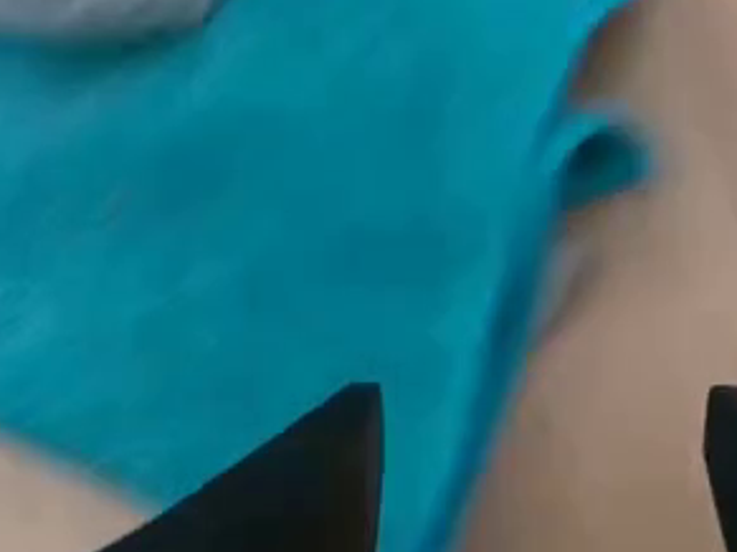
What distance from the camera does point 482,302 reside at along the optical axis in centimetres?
15.5

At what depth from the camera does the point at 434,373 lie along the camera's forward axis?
15.8 centimetres

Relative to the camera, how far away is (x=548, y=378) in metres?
0.16

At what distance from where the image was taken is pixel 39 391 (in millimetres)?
189

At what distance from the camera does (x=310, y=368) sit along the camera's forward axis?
16.8 cm

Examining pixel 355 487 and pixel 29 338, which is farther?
pixel 29 338

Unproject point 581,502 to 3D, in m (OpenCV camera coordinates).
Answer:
(0.040, 0.043, 0.152)

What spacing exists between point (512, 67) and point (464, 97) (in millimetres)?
11

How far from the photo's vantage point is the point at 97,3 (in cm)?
19.3

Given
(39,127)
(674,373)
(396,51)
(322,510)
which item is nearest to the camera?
(322,510)

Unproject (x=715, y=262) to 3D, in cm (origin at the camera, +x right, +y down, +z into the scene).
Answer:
(6.7, -0.3, 15.2)

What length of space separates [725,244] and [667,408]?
0.112 feet

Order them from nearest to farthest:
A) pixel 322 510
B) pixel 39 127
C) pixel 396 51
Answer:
pixel 322 510
pixel 396 51
pixel 39 127

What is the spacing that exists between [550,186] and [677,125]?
0.111 ft

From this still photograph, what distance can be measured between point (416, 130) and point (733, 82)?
0.215 ft

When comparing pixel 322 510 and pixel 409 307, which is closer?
pixel 322 510

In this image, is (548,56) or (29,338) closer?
(548,56)

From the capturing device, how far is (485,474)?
0.16 m

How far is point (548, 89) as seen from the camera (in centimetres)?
15.6

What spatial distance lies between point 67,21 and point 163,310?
6.8 centimetres

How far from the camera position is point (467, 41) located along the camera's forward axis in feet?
0.55

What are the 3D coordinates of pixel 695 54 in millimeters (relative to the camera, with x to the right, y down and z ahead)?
(68, -46, 164)

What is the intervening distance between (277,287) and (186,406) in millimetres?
30
